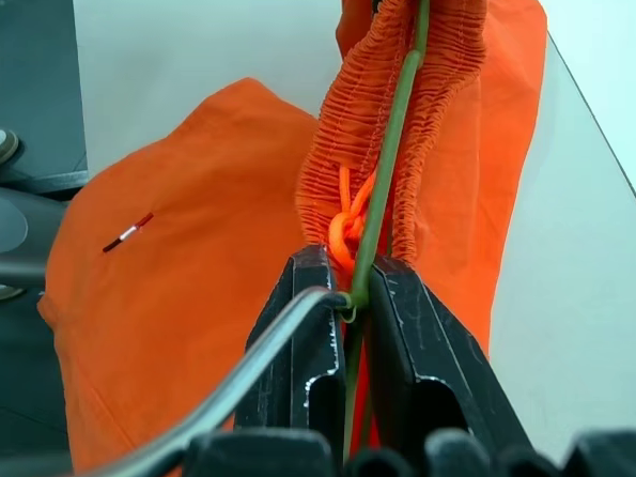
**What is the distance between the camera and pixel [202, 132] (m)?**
approximately 0.272 meters

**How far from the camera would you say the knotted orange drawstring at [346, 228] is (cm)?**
approximately 10.7 centimeters

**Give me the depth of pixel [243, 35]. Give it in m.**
approximately 0.315 meters

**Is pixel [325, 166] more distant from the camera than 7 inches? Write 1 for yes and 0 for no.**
0

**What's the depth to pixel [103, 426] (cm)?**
approximately 20.9 centimeters

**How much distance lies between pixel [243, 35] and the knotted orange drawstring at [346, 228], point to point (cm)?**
approximately 26.4 centimeters

